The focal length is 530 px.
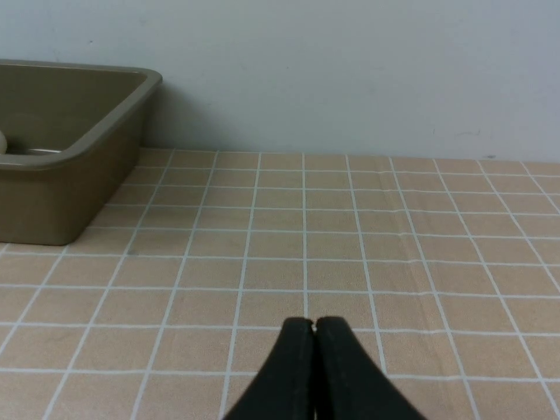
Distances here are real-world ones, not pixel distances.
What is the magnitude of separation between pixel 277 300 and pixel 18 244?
21.9cm

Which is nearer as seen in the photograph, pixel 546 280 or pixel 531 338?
pixel 531 338

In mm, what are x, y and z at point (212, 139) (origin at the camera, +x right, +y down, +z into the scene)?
(-76, -80, 599)

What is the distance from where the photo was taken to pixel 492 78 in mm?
540

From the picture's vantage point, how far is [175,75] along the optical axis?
56.6 cm

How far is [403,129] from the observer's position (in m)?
0.574

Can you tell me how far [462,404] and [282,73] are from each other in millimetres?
373

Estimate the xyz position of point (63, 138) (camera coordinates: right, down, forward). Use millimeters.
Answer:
(-231, -76, 576)

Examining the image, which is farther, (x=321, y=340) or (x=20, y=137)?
(x=20, y=137)

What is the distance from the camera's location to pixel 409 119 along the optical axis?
56.9 cm

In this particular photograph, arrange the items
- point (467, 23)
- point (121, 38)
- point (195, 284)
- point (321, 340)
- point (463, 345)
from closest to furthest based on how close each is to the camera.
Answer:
1. point (321, 340)
2. point (463, 345)
3. point (195, 284)
4. point (467, 23)
5. point (121, 38)

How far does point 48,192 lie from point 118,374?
14.9 centimetres

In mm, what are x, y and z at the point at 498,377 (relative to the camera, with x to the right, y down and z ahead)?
(133, 102, 318)

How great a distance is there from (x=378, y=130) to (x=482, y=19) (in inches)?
5.78

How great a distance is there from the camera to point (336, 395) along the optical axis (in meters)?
0.083

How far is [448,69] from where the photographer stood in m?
0.538

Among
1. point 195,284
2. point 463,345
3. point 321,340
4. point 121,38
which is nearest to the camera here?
point 321,340

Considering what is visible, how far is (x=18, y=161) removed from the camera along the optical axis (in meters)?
0.362

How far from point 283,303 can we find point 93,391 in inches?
5.30

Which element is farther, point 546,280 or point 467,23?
point 467,23

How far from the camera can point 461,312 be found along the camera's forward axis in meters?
0.368

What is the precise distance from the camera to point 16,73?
1.824 ft

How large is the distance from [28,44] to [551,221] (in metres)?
0.545
